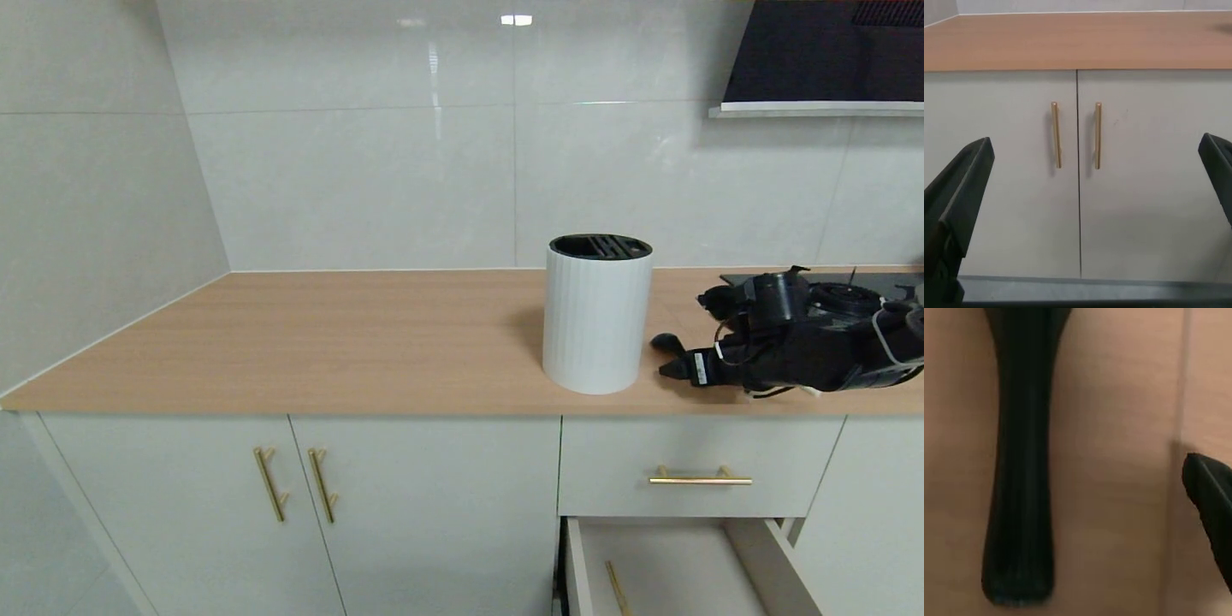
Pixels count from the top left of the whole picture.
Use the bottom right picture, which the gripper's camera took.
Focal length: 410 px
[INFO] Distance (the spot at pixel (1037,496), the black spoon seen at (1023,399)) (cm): 3.3
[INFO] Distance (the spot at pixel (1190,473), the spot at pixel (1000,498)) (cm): 6.2
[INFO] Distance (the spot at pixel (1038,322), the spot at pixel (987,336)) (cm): 2.3
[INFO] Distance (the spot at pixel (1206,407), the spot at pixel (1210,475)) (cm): 4.5
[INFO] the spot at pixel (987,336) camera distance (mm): 153
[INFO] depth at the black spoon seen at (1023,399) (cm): 13.9
